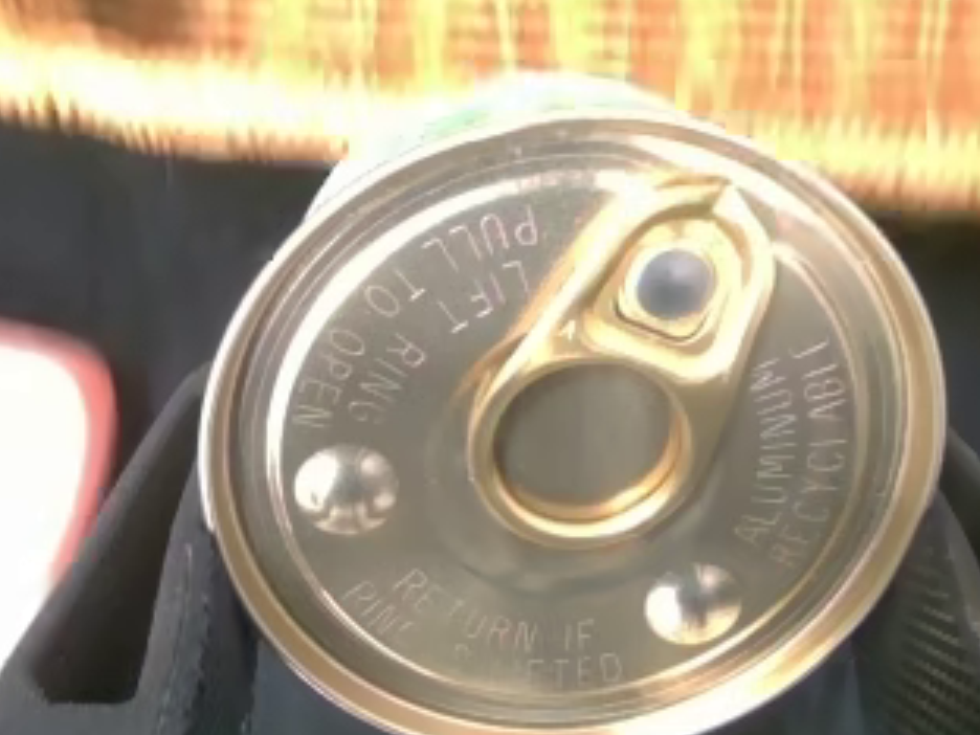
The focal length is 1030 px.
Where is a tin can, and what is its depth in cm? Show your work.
Location: (576, 425)
Edges: (259, 282), (880, 592)
Span in pixels = √((880 - 259)² + (592 - 282)²) = 694 px
Real span ≈ 6.8 cm
Distance from the camera = focal length · real span / span in pixels = 1030 · 6.8 / 694 = 10.1 cm
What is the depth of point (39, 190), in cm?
23.0
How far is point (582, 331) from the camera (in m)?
0.092
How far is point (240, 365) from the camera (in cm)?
9.3
